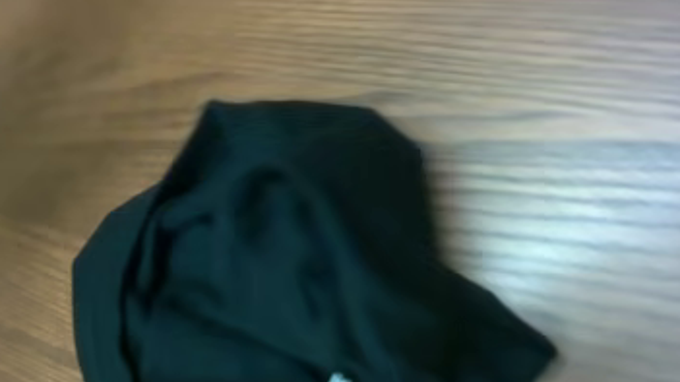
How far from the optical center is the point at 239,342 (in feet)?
0.89

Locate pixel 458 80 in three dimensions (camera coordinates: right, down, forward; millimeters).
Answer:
(55, -52, 323)

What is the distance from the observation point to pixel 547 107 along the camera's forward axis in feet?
1.01

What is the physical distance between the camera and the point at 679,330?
10.98 inches

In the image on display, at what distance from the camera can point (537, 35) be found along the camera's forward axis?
1.034 ft

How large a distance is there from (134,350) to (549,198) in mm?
200

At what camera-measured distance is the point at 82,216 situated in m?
0.39

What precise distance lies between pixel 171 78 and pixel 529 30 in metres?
0.20

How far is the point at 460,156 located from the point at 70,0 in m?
0.28

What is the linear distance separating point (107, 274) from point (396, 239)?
0.440ft

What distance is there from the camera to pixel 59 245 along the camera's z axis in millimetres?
390

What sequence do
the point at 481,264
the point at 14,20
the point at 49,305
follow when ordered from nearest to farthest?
the point at 481,264
the point at 49,305
the point at 14,20

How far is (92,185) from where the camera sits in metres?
0.39

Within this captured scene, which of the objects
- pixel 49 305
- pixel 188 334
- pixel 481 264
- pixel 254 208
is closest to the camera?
pixel 254 208

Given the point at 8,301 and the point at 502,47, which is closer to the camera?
the point at 502,47

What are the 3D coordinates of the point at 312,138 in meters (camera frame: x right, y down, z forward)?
(-0.011, -0.020, 0.248)

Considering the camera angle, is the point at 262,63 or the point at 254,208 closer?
the point at 254,208

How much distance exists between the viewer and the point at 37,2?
1.395ft

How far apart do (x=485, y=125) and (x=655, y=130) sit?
6.8 centimetres

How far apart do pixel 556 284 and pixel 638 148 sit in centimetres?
6.6

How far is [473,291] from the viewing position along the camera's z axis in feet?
0.98

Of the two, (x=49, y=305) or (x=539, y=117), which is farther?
(x=49, y=305)

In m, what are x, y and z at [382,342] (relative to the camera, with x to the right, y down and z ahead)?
(0.015, 0.054, 0.228)
